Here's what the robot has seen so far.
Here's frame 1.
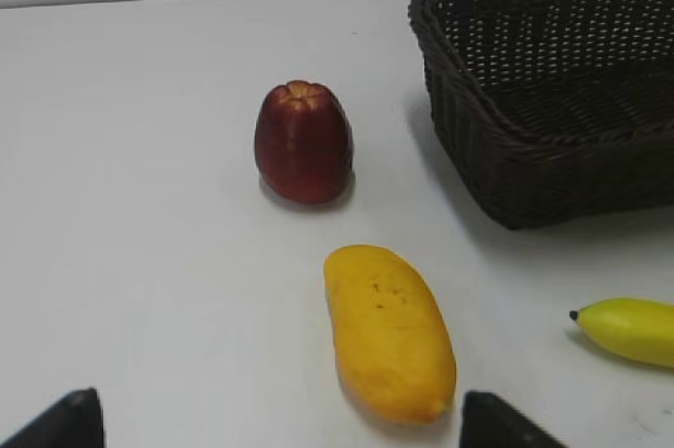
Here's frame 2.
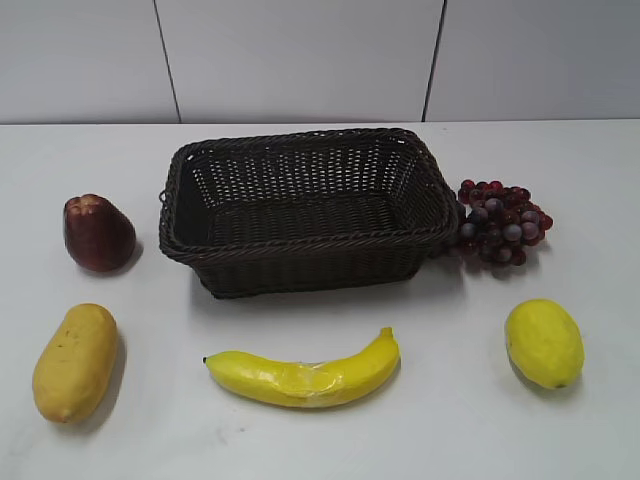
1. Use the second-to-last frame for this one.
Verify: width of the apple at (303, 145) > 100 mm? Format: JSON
{"result": false}
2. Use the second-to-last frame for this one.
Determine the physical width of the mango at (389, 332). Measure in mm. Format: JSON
{"result_mm": 63}
